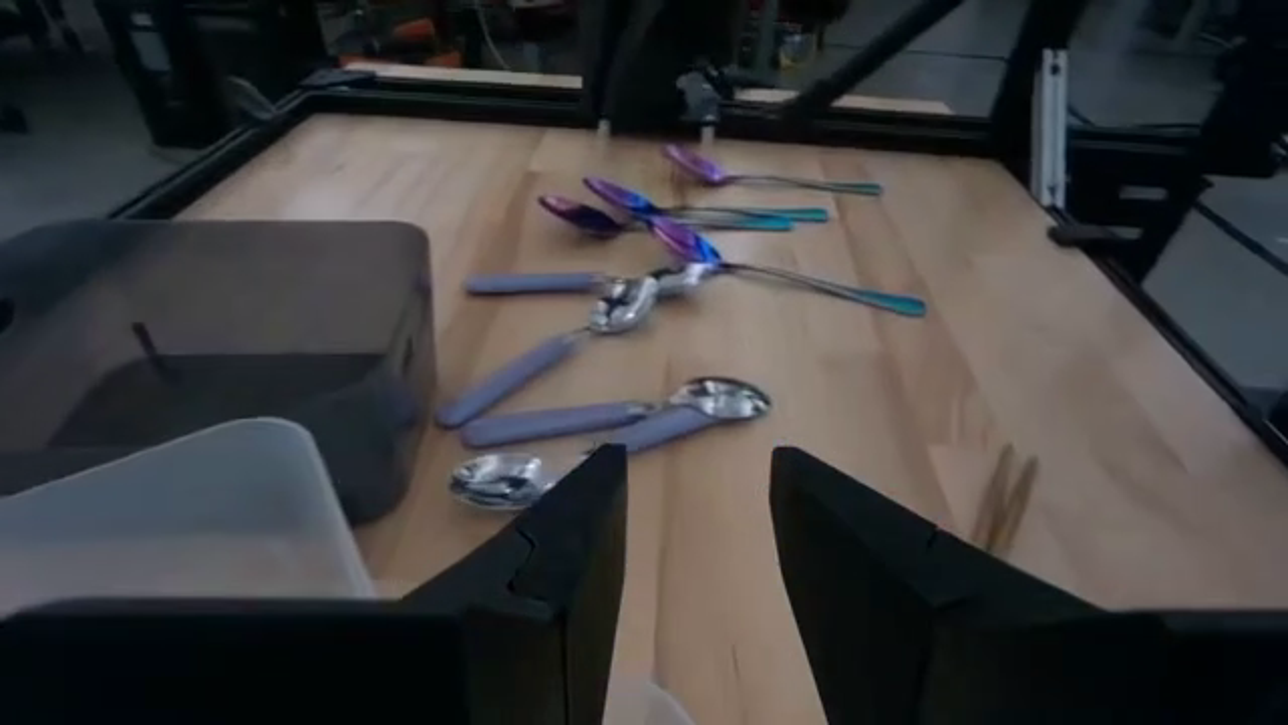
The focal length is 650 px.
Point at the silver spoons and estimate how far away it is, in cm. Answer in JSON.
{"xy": [602, 411], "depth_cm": 34.8}
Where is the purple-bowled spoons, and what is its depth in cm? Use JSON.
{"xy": [689, 242], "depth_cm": 46.6}
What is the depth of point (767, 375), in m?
0.39
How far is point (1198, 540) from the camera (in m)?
0.31
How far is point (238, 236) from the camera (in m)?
0.34
